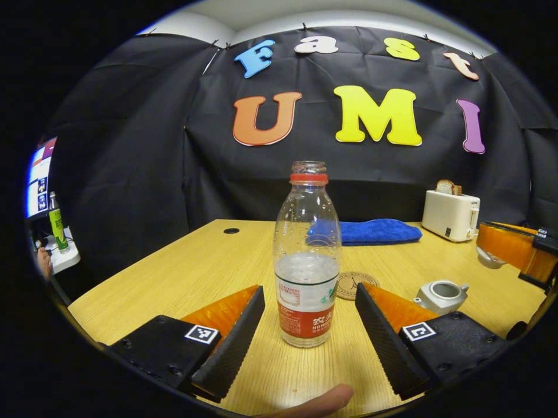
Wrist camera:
Quick one: depth of the point at (245, 257)?
Answer:
approximately 39.2 cm
So how far away from us is the point at (376, 132) in this picture?
Answer:
approximately 53.9 cm
What is the true 3D distance from the point at (245, 257) to the point at (243, 169)?
Answer:
approximately 39.7 cm
